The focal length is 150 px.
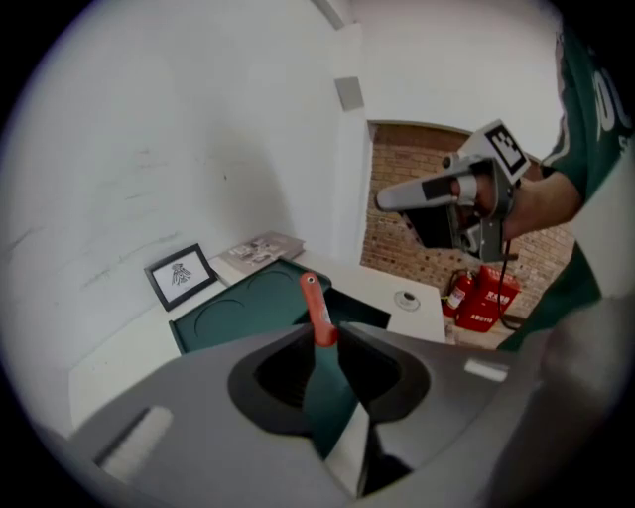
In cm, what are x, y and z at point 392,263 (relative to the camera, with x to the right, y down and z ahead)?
(62.7, 9.3, 120.3)

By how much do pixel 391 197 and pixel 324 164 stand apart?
77.9cm

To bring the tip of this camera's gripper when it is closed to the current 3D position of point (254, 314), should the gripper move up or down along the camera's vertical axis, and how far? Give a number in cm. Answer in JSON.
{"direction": "down", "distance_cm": 4.0}

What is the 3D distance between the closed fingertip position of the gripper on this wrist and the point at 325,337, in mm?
16

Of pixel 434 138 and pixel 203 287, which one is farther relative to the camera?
pixel 434 138

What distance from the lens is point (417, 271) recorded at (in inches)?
43.59

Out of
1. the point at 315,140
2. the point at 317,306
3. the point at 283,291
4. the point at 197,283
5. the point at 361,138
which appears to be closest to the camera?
the point at 317,306

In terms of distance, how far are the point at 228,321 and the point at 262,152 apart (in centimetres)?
50.1

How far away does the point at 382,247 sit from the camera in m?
1.195

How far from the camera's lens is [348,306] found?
10.04 inches

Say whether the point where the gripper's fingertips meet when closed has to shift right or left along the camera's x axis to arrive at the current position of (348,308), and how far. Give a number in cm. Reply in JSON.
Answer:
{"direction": "right", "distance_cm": 4.5}

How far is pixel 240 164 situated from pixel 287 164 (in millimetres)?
211

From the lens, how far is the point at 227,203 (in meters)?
0.385

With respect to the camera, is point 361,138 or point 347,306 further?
point 361,138

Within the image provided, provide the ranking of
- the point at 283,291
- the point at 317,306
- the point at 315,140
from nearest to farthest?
the point at 317,306 < the point at 283,291 < the point at 315,140

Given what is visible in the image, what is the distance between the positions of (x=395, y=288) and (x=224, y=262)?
17.64 inches

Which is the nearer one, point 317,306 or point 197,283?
point 317,306

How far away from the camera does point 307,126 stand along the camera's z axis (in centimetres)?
55.6

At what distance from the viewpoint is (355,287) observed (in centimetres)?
35.7

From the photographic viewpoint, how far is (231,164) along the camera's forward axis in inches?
13.97

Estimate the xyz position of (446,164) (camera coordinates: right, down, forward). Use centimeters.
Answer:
(16.3, -11.3, 13.9)

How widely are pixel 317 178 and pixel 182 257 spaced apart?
700 millimetres

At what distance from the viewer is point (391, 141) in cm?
84.2

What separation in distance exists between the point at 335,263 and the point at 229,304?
1.002ft

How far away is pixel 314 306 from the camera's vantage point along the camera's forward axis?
124 mm

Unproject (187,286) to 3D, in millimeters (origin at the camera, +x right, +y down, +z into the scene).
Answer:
(-317, 81, 287)

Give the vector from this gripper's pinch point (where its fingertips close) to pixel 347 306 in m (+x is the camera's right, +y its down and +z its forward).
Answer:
(0.043, 0.042, 0.145)
